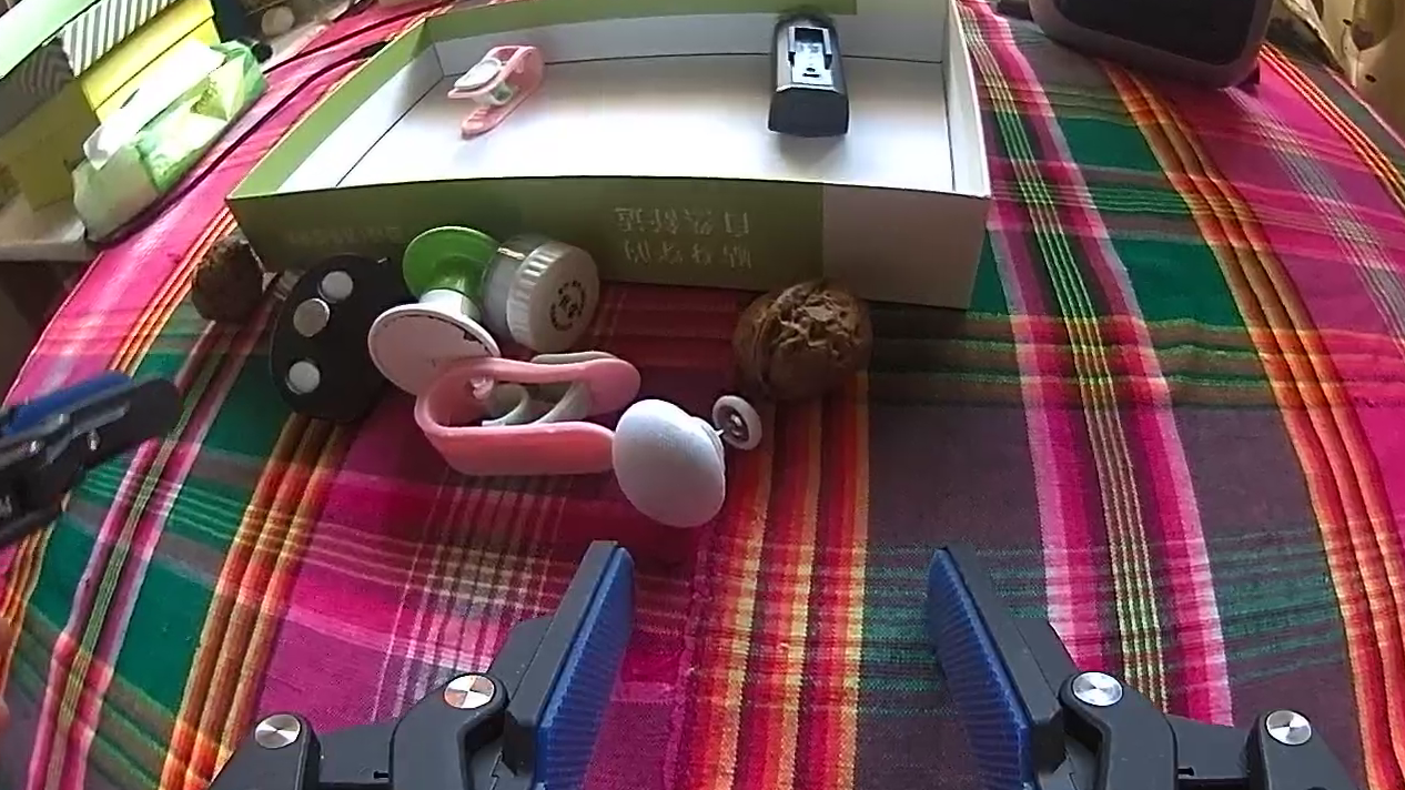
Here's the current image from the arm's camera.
> Moving rightward in the image from the pink clamp, is the gripper heading toward or away from the brown nut seen at 804,340?
toward
> If the green-and-white spool were nudged slightly to the left in the image, would the gap between it and the brown nut seen at 804,340 in the photo shrink?
no
> When handing tools across in bottom-to-top image order, which of the white knob or the green-and-white spool passes over last?
the green-and-white spool
> When shrinking the frame from the left edge only, which survives the crop longest, the green-and-white spool or the white knob?
the white knob
> Which vertical line of a 3x3 composition grid lies farther from the black disc: left or right?
right
